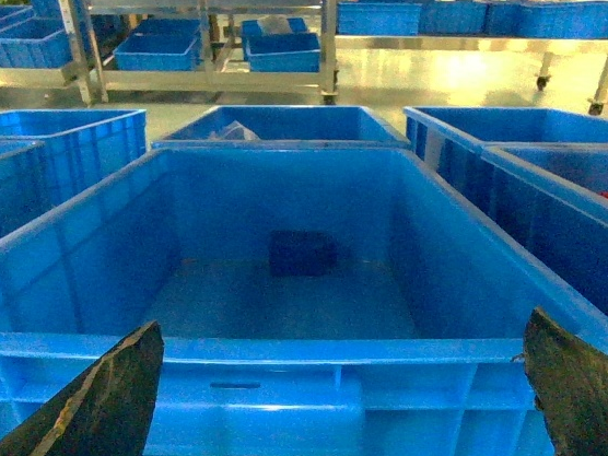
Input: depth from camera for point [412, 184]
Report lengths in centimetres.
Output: Approx. 48.0 cm.
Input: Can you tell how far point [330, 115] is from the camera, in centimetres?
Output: Approx. 99.2 cm.
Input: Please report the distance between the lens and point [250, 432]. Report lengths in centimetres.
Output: Approx. 17.6 cm.
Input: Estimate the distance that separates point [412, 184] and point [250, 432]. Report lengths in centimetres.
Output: Approx. 35.9 cm.
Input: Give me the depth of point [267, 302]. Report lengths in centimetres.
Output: Approx. 51.3 cm.
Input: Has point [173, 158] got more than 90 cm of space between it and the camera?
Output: Nope.
